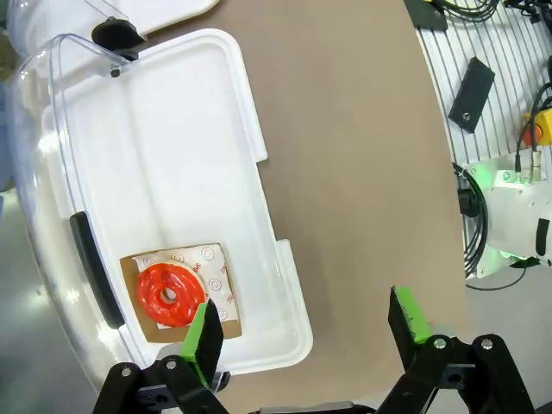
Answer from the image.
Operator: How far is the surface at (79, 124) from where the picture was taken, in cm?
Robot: 37.0 cm from the camera.
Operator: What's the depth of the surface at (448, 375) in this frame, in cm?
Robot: The camera is 7.9 cm from the surface at (448, 375).
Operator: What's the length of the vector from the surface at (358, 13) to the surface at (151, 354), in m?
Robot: Roughly 0.563 m.
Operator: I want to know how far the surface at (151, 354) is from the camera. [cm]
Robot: The camera is 40.4 cm from the surface at (151, 354).
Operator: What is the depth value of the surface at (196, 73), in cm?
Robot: About 35.7 cm.
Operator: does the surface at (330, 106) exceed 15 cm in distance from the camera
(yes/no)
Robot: Yes
